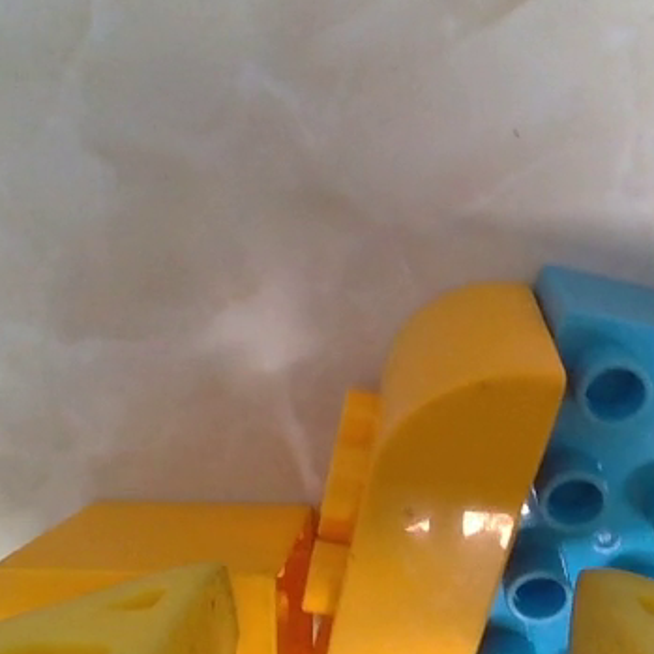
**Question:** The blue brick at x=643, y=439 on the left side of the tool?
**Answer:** No.

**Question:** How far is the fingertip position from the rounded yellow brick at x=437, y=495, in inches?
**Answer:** About 0.7 in.

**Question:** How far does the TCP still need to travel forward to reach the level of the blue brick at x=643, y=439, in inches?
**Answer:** About 0.4 in.

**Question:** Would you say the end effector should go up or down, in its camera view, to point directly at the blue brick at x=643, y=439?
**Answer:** Up.

